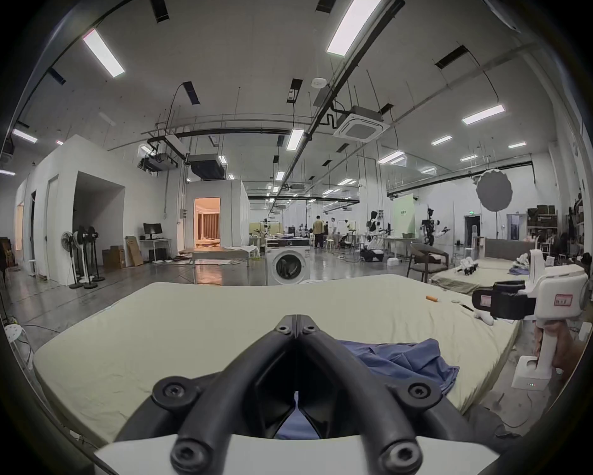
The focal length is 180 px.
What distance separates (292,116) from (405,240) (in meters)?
5.849

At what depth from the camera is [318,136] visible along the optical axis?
7.328 m

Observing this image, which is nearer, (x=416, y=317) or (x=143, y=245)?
(x=416, y=317)

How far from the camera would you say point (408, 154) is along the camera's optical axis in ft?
26.158

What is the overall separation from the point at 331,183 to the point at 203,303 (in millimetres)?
9714

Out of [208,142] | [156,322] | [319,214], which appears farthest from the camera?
[319,214]

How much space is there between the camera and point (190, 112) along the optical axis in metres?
4.729

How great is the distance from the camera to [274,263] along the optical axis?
233.7 centimetres

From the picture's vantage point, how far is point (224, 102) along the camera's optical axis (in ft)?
15.136

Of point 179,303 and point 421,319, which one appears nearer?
point 421,319

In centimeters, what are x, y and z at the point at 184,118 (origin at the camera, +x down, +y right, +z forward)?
(-455.1, -429.6, 496.0)

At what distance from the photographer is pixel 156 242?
4981mm

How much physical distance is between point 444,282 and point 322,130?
24.140 feet

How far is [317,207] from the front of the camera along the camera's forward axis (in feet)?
29.698

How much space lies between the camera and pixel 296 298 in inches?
38.94

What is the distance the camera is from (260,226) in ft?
26.577

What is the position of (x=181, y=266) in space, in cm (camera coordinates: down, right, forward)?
(82.9, -329.3, 438.5)

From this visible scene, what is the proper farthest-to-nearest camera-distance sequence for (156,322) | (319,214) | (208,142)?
(319,214), (208,142), (156,322)

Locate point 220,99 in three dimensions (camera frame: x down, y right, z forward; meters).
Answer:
(-4.575, -2.502, 4.408)

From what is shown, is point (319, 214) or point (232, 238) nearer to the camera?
point (232, 238)

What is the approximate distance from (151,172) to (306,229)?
24.785 feet

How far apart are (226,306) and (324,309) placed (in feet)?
1.618

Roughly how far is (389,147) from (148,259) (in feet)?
37.922
